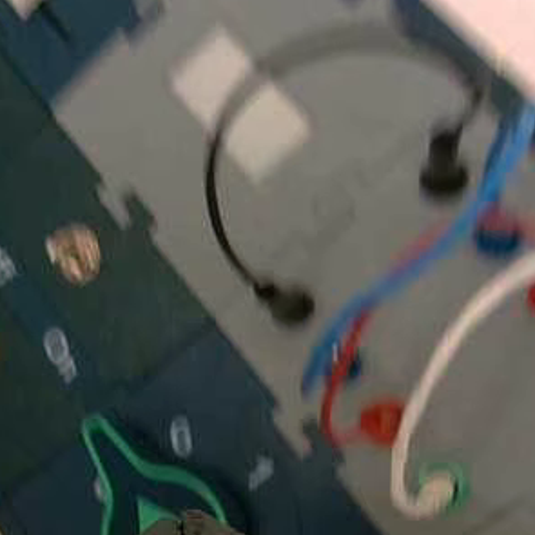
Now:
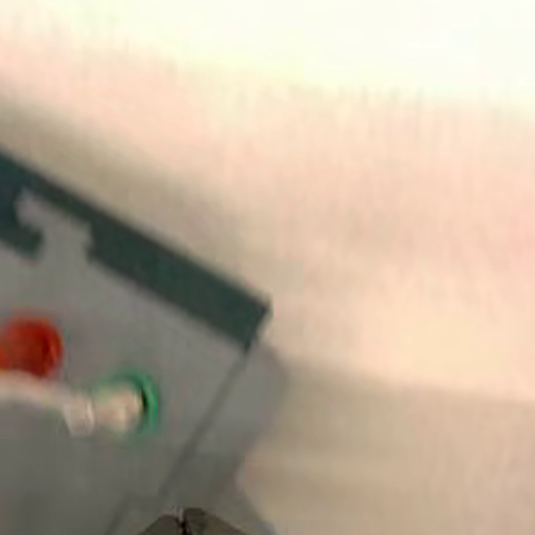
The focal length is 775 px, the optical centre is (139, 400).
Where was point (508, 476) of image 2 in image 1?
out of view
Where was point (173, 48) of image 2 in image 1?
out of view
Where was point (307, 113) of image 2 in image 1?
out of view
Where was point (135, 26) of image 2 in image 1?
out of view
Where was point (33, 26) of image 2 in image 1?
out of view
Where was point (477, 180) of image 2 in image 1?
out of view
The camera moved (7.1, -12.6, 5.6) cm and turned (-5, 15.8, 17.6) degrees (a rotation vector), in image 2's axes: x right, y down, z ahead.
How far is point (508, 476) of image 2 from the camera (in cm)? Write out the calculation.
In image 1: out of view, so can't triangulate
Estimated depth: about 22.9 cm
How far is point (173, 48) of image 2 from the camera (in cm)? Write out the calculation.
In image 1: out of view, so can't triangulate
Estimated depth: about 22.5 cm
